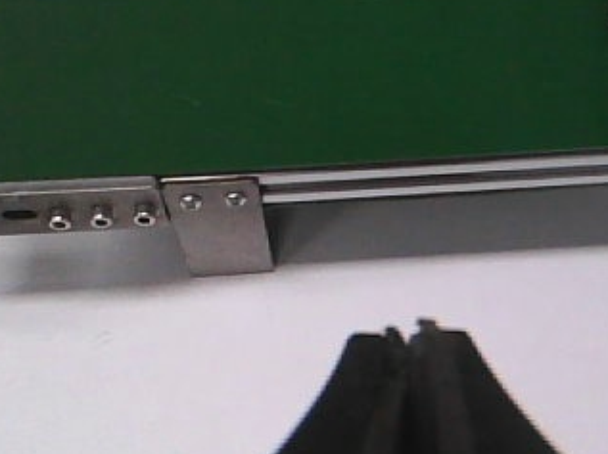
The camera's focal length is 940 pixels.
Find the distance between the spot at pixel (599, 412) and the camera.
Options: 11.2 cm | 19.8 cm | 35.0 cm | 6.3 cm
35.0 cm
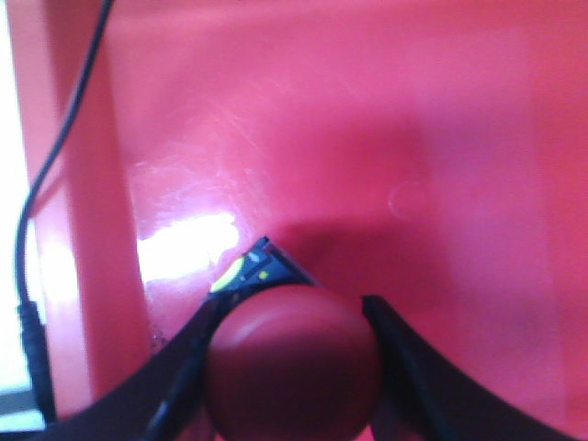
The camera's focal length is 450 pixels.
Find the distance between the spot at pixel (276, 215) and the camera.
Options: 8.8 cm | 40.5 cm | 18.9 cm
18.9 cm
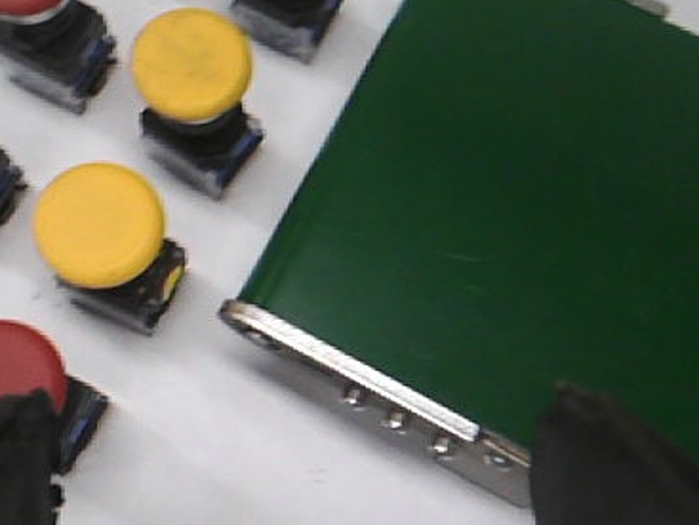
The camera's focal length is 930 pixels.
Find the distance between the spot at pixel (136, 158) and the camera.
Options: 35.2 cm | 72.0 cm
35.2 cm
